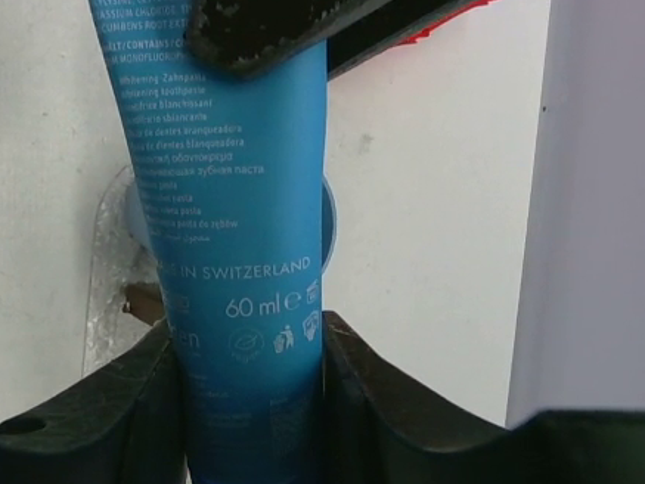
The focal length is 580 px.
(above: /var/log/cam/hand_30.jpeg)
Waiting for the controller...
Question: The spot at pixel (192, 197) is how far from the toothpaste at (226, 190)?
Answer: 0.6cm

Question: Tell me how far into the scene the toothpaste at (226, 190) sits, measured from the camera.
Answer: 9.2cm

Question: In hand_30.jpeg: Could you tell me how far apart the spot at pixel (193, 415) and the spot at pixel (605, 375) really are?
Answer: 65.6cm

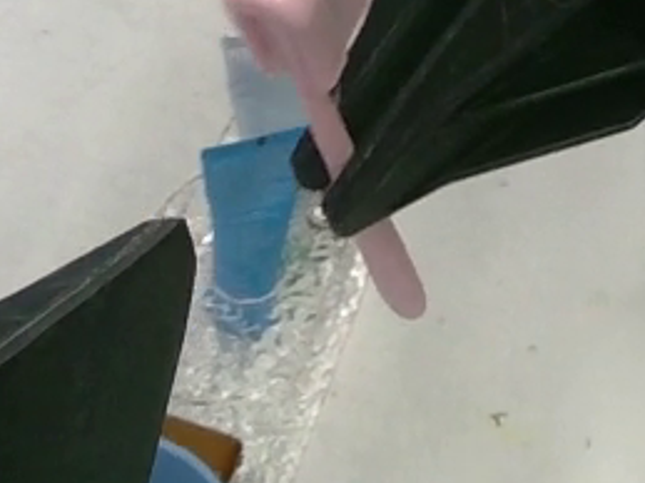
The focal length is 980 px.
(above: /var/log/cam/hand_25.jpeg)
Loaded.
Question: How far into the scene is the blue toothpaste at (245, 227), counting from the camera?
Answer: 41.0cm

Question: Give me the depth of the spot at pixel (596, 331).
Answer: 54.3cm

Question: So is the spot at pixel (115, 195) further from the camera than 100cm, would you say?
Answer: no

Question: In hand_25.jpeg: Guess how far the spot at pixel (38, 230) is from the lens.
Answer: 52.8cm

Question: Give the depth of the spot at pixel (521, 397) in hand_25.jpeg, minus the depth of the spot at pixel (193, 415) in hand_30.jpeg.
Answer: 40.8cm

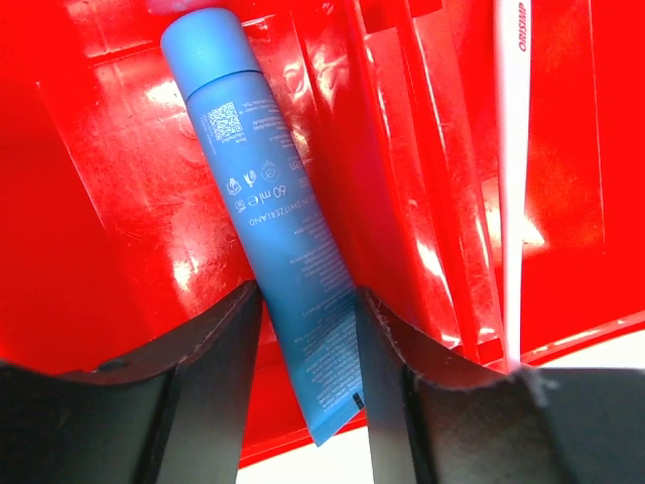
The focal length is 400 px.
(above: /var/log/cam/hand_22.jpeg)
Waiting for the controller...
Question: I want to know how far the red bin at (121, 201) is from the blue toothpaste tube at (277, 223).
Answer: 7.3cm

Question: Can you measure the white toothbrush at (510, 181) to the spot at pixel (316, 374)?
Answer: 10.1cm

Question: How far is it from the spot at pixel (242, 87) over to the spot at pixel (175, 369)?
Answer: 8.9cm

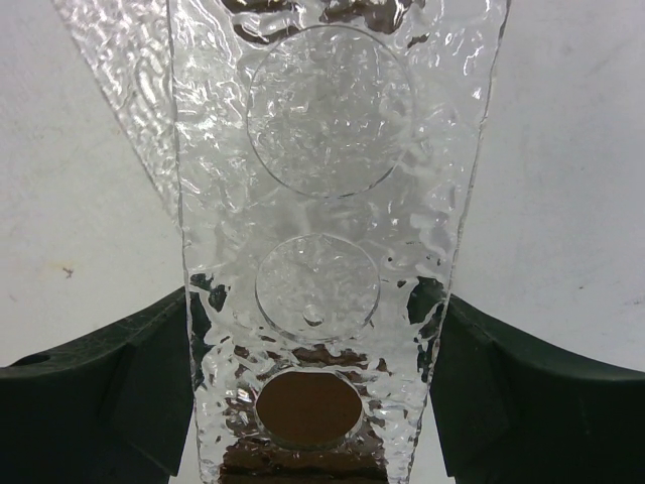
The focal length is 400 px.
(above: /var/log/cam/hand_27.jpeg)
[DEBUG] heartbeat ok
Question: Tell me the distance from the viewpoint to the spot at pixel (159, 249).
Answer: 25.4cm

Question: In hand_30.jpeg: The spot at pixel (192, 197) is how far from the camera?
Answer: 9.2cm

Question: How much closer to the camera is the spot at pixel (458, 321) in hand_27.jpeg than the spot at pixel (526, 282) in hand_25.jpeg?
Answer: 45.1cm

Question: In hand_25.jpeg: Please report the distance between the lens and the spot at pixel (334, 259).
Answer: 53.9cm

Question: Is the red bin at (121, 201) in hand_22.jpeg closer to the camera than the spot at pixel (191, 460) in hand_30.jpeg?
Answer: no

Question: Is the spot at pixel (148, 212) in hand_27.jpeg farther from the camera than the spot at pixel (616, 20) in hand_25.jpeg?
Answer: yes

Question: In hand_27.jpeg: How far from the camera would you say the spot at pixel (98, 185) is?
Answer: 23.5cm

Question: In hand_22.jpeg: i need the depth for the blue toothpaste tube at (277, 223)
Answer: 12.6cm

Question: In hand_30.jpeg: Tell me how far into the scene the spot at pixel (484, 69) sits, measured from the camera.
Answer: 59.7cm

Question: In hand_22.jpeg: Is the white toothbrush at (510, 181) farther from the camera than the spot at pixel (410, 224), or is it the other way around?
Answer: the white toothbrush at (510, 181)

